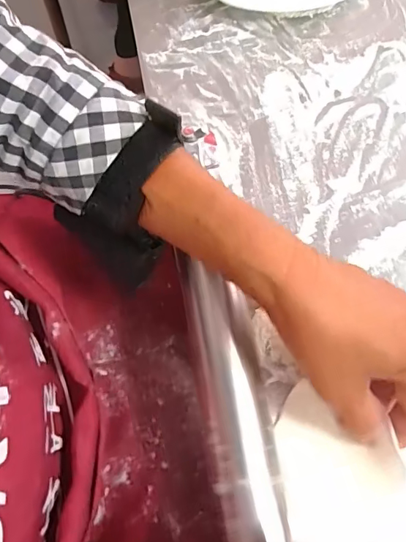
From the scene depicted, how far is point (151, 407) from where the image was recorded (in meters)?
0.349

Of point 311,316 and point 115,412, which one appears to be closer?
point 311,316

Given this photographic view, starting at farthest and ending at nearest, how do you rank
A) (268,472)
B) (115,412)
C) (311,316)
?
(115,412) > (268,472) > (311,316)

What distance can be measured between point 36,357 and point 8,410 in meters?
0.054

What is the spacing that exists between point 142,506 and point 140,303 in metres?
0.131

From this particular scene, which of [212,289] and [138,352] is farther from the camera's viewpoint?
[138,352]

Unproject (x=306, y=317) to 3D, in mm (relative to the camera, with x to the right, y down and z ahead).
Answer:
(46, 17, 220)

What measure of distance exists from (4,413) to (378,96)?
33.4 centimetres

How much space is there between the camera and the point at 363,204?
328 mm

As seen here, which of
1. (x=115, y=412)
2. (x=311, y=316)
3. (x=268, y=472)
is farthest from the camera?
(x=115, y=412)

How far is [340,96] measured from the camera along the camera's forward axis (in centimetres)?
35.0

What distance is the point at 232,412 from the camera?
26.3cm

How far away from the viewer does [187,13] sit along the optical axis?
368mm

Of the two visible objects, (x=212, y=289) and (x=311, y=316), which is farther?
(x=212, y=289)

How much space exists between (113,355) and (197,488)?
0.103 metres

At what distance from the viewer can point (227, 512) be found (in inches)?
9.99

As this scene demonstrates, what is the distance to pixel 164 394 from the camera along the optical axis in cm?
35.7

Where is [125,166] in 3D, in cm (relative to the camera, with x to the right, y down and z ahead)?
(-3.8, -5.2, 21.6)

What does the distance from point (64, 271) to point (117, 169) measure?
167mm

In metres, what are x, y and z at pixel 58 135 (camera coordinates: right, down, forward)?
(-0.072, -0.068, 0.215)

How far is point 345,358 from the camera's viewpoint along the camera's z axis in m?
0.226

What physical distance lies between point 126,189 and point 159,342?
192mm

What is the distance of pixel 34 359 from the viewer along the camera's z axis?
0.306 meters
